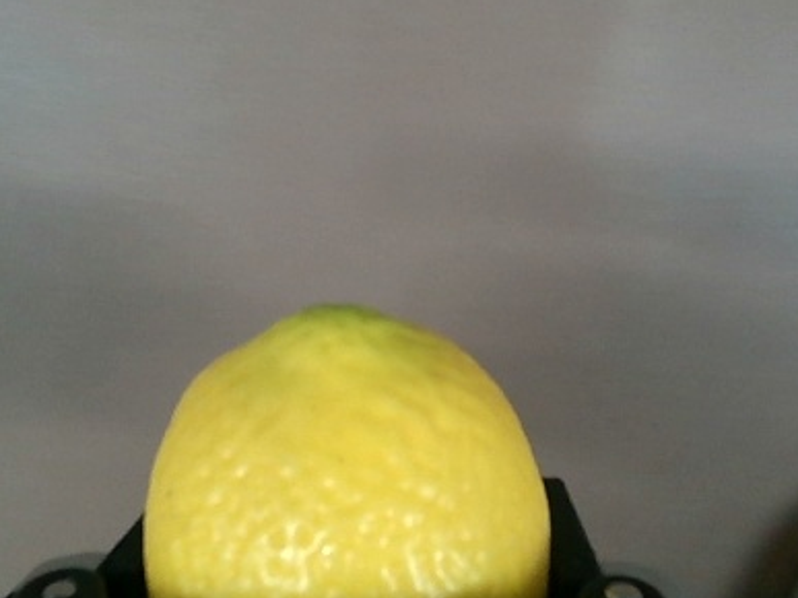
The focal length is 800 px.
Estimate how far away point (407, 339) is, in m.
0.14
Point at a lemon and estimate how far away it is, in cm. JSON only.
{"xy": [345, 543], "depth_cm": 10.9}
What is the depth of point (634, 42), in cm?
30.7
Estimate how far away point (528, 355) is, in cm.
31.8
